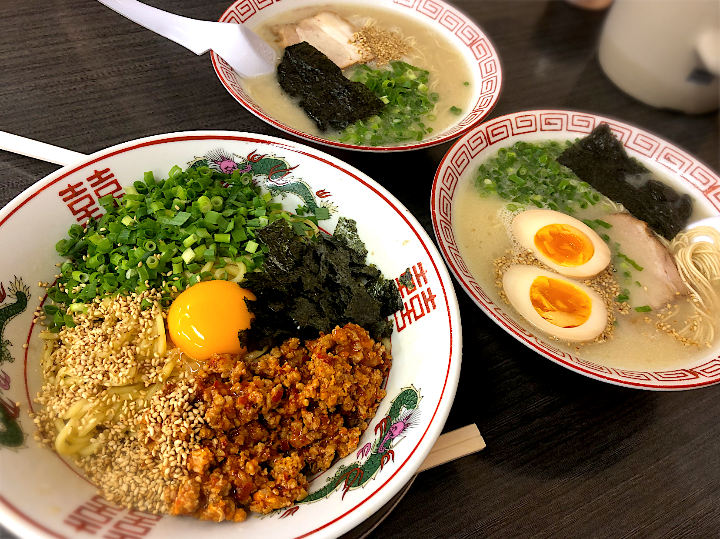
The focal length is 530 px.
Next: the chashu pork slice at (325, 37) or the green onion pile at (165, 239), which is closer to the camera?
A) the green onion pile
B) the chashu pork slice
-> A)
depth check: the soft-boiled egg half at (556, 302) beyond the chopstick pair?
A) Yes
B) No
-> A)
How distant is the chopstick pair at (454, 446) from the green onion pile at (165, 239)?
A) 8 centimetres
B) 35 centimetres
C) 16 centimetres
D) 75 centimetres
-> C)
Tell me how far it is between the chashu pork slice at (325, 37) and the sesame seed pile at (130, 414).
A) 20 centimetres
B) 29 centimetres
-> B)
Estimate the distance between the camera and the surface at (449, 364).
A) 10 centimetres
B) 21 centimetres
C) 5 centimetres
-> B)
